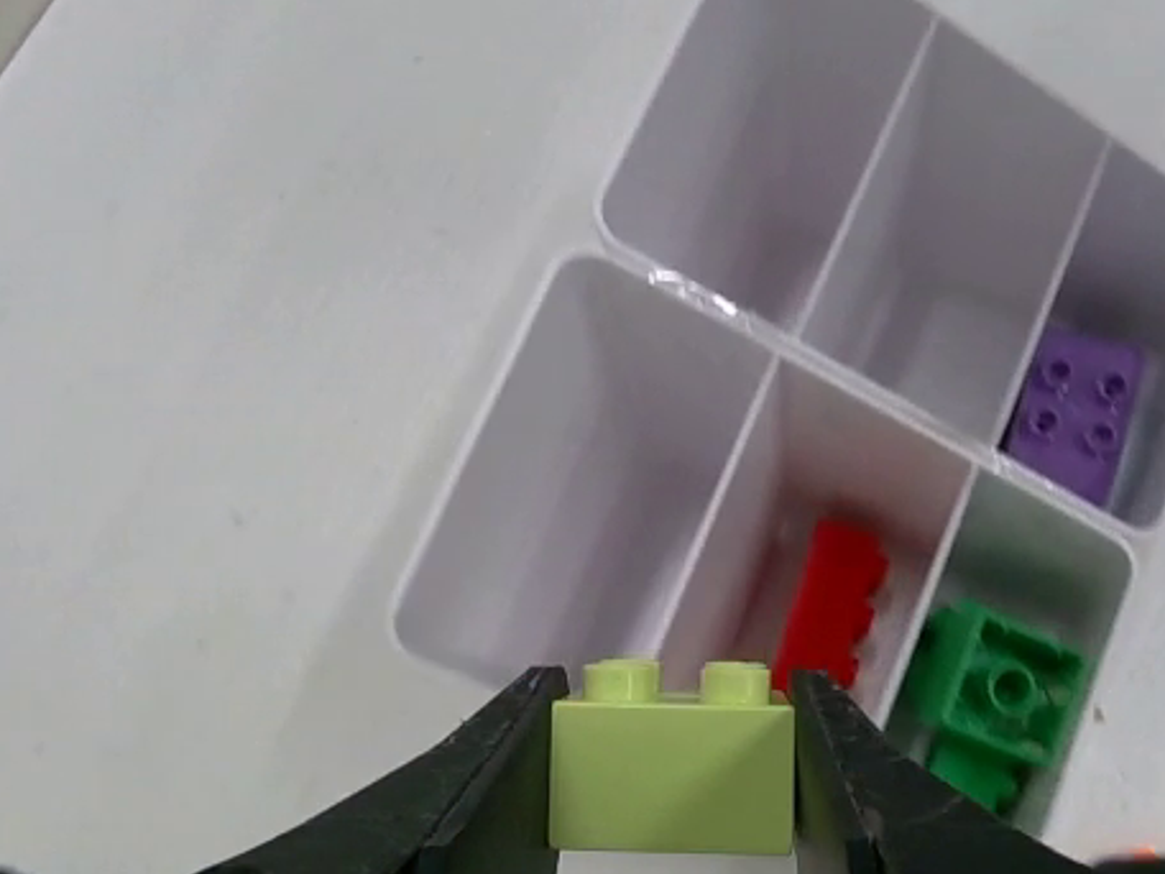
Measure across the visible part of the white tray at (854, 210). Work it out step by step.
True size ≈ 15.6 cm
Opposite edges: (556, 268), (1141, 561)
Size in the image = √((1141 − 556)² + (561 − 268)²) = 654 px
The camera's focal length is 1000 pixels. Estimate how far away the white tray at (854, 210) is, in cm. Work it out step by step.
Distance = focal length × true size / size in the image = 1000 × 15.6 / 654 = 23.9 cm
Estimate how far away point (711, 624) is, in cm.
26.5
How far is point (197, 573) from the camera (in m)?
0.346
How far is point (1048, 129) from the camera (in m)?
0.257
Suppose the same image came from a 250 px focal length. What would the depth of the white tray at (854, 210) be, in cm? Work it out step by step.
Distance = focal length × true size / size in the image = 250 × 15.6 / 654 = 6.0 cm
